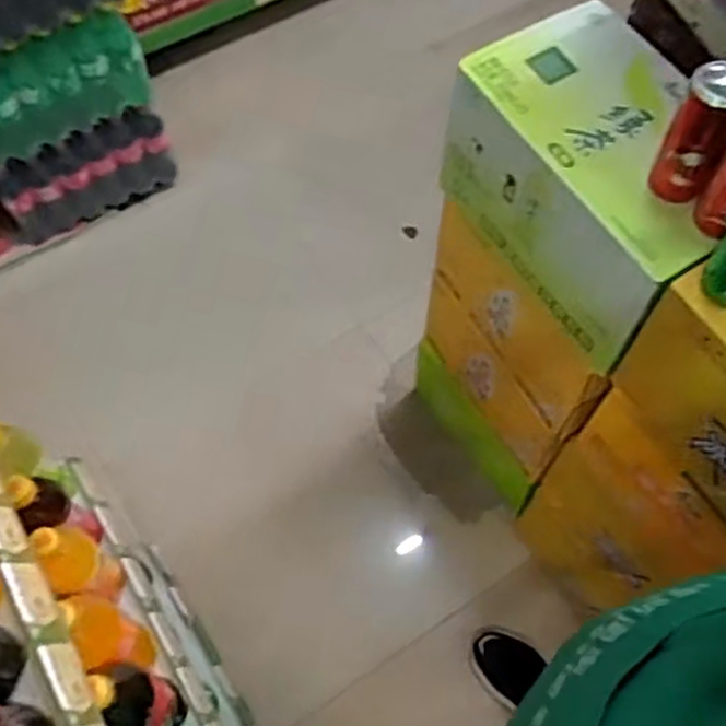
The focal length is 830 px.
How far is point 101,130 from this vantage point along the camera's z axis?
190.6 cm

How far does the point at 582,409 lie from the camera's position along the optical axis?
113.7 centimetres

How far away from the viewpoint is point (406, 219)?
2158 mm

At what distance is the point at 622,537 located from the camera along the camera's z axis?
1.221m

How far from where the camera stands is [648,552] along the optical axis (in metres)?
1.174

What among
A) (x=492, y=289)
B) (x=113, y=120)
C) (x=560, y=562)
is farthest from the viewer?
(x=113, y=120)

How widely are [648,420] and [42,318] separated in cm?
144.8

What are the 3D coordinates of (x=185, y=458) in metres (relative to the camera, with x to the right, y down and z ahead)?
(-0.402, 0.217, 1.904)

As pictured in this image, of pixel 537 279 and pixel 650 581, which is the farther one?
pixel 650 581

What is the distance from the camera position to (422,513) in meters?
1.730

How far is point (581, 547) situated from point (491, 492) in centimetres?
28.0

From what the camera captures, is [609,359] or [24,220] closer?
[609,359]

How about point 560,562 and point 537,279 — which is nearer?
point 537,279

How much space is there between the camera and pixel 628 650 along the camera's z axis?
1.571ft

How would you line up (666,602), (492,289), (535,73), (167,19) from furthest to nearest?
(167,19) > (492,289) > (535,73) > (666,602)

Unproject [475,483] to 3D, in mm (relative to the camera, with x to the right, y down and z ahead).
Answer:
(222, 239, 1643)

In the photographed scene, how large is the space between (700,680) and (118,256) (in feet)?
6.118

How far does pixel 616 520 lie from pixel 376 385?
0.692 meters

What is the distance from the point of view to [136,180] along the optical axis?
2029mm

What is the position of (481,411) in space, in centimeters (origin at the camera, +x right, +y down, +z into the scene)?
(21.1, 8.6, 147.0)

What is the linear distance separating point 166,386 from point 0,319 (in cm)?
39.2

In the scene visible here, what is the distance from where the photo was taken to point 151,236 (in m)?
2.090

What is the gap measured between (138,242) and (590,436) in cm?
133.1
